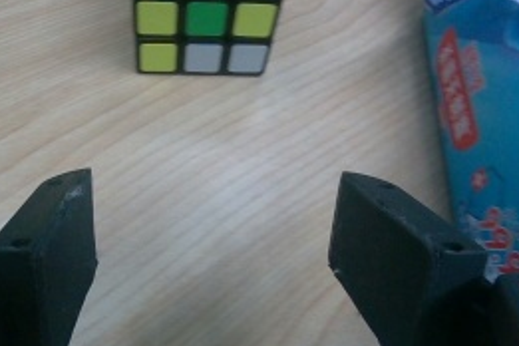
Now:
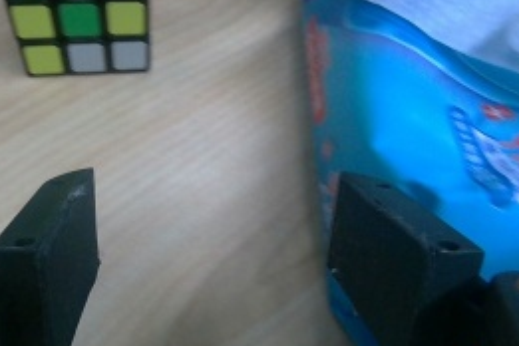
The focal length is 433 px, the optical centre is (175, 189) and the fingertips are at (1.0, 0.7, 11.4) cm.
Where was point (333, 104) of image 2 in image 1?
[490, 131]
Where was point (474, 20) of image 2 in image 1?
out of view
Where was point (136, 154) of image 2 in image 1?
[254, 165]
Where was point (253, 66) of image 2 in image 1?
[371, 76]
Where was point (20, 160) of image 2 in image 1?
[136, 162]
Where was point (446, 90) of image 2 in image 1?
out of view
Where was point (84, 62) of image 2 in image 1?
[199, 62]
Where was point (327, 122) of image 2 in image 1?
[479, 149]
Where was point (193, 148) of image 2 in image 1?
[314, 162]
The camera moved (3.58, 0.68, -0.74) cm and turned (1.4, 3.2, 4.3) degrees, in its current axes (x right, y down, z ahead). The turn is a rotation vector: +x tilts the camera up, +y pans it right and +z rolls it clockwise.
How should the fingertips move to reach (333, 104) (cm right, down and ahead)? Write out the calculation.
In image 1: (490, 131)
Lens distortion: small
With the camera's turn undone = (490, 131) rotated by (-1.4, -3.2, -4.3) degrees = (449, 122)
Shift in x = 449 - 333 = 116 px
Pixels from centre = 449 - 175 = 274 px
Depth = (focal length * move right - pixels from centre * move ahead) / shift = (433 * 3.58 - 274 * (-0.74)) / 116 = (1550.14 - (-202.76)) / 116 = 1752.9 / 116 = 15.1 cm
Right of the camera = (x - centre x) * depth / focal length = (333 - 175) * 15.1 / 433 = 5.5 cm
Down from the camera = (y - centre y) * depth / focal length = (104 - 189) * 15.1 / 433 = -3.0 cm
Offset = (right, down, depth) - fingertips = (5.5, -3.0, 15.1) - (1.0, 0.7, 11.4) = (4.5, -3.7, 3.7) cm
If I closed now, would that point be between the fingertips? no
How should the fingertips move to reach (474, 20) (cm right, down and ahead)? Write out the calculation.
In image 1: out of view, so can't triangulate
Estimated depth: about 12.5 cm
Right of the camera = (x - centre x) * depth / focal length = (474 - 175) * 12.5 / 433 = 8.6 cm
Down from the camera = (y - centre y) * depth / focal length = (20 - 189) * 12.5 / 433 = -4.9 cm
Offset = (right, down, depth) - fingertips = (8.6, -4.9, 12.5) - (1.0, 0.7, 11.4) = (7.6, -5.6, 1.1) cm
If I closed now, would that point be between the fingertips? no
